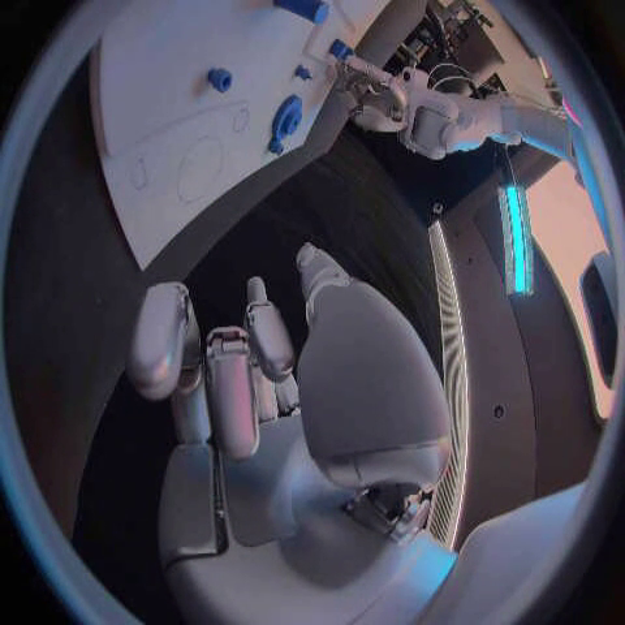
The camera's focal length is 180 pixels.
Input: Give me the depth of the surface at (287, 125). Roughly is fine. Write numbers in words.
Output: twenty centimetres
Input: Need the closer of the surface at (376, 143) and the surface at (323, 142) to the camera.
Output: the surface at (323, 142)
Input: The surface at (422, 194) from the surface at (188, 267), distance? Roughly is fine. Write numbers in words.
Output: three hundred seven centimetres
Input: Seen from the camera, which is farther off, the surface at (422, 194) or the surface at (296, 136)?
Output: the surface at (422, 194)
